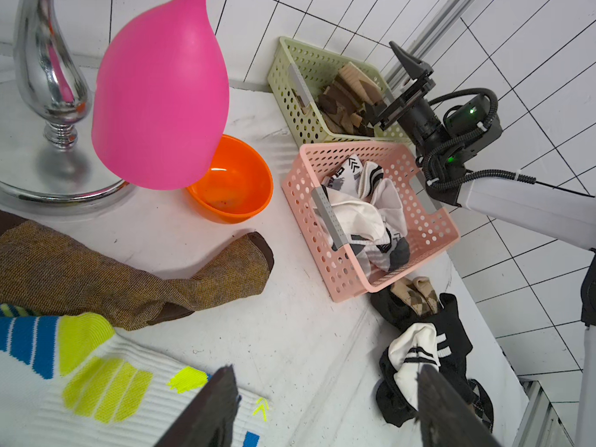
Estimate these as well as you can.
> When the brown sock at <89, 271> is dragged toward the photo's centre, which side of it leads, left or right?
right
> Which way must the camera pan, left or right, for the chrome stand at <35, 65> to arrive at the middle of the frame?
left
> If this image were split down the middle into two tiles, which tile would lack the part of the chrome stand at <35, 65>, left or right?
right
